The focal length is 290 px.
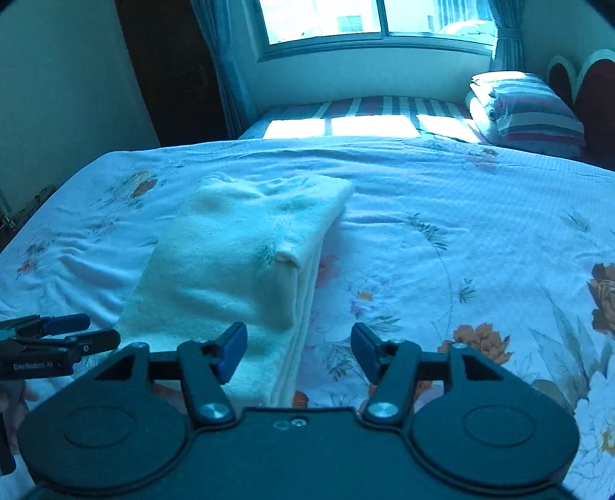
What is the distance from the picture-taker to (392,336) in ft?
0.68

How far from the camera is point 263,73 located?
1671mm

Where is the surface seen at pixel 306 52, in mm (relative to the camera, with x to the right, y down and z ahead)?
(34, -1366, 1510)

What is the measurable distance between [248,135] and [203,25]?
3.174ft

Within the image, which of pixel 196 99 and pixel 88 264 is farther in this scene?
pixel 196 99

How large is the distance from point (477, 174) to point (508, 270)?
18.6 cm

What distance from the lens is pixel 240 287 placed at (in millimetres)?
232

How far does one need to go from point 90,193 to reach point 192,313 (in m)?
0.57

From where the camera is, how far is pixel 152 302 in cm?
23.8

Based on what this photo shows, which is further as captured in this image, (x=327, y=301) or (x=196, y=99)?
(x=196, y=99)

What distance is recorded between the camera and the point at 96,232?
1.394ft

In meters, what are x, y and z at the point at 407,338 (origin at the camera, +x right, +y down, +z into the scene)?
(0.082, 0.059, 0.203)

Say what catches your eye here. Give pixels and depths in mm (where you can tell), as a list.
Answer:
- striped mattress strip (368, 112): 1419 mm
- folded garment (238, 269): 240 mm
- window (377, 19)
- sheet (461, 250): 253 mm

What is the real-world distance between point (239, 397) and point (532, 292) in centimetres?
26.0

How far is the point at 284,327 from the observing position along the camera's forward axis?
0.660ft

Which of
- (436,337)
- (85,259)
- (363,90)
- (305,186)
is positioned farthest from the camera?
(363,90)

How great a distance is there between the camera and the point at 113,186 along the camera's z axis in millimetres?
552

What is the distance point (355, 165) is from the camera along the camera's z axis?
1.281 feet
